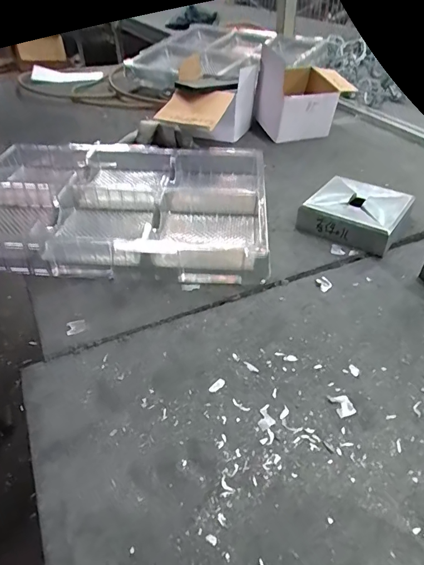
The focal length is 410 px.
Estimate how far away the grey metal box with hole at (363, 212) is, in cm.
60.7
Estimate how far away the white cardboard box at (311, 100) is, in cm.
87.7
